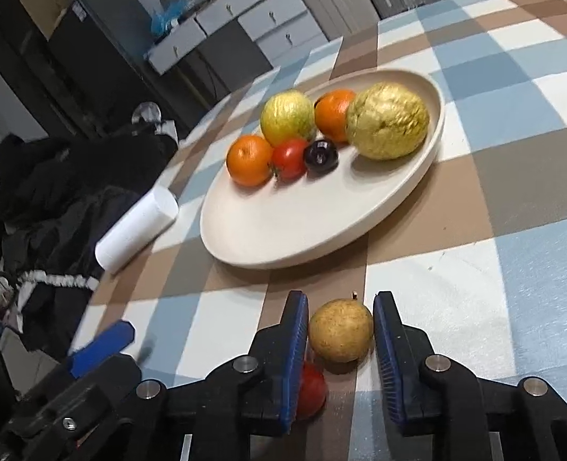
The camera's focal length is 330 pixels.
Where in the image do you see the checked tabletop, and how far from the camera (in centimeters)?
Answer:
(563, 185), 12.6 cm
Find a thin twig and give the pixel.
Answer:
I don't see any thin twig in this image.
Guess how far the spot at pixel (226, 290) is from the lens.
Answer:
Approx. 24.6 cm
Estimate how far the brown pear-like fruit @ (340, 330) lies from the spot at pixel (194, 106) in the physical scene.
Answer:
Approx. 257.4 cm
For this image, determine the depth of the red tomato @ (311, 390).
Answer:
Approx. 12.8 cm
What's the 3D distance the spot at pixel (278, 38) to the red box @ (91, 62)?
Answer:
I can't answer that: there isn't a red box in the photo.
